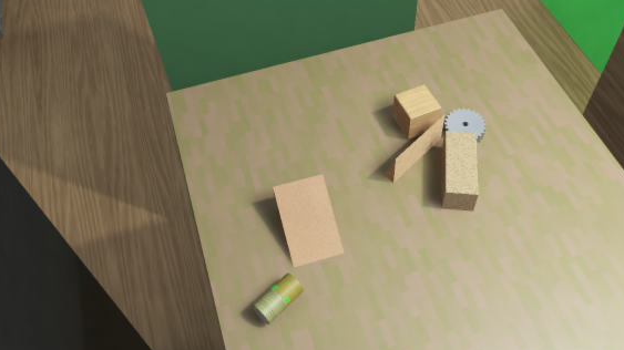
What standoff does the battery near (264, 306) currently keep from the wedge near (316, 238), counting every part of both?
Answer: 1.8 centimeters
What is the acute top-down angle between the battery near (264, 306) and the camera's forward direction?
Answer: 50 deg
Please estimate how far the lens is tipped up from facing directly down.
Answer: 34 deg
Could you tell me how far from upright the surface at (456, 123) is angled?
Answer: 89 deg
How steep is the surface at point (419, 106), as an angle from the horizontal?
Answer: 0 deg
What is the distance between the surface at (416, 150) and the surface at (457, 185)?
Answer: 7.1 centimeters
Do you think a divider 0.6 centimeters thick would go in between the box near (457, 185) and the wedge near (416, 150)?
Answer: Yes
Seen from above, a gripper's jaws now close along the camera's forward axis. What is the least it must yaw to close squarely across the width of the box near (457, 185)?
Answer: 83 deg
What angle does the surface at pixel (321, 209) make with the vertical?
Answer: 64 deg
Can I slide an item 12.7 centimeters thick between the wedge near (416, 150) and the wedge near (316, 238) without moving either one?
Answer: No
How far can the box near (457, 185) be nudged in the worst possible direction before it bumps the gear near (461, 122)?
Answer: 0.6 centimeters
